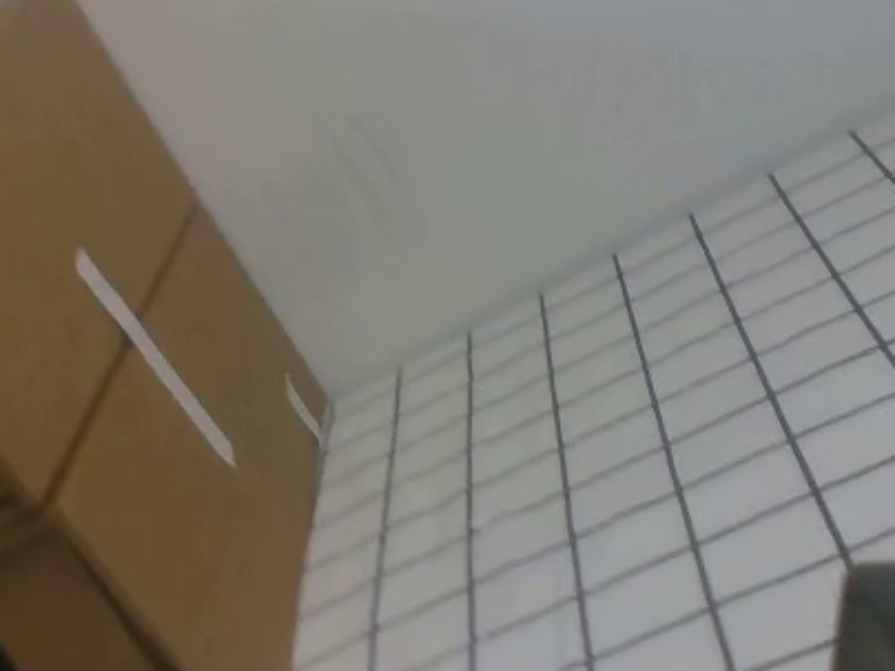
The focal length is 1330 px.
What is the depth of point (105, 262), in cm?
60.3
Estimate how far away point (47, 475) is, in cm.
46.9
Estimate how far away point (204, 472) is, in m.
0.594
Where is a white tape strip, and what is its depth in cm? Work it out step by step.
Location: (160, 368)
Opposite edges: (78, 258), (236, 463)
Size in the image = √((236 − 78)² + (463 − 258)²) = 259 px
Physical size ≈ 12.1 cm
Distance = focal length × physical size / size in the image = 1330 × 12.1 / 259 = 62.1 cm
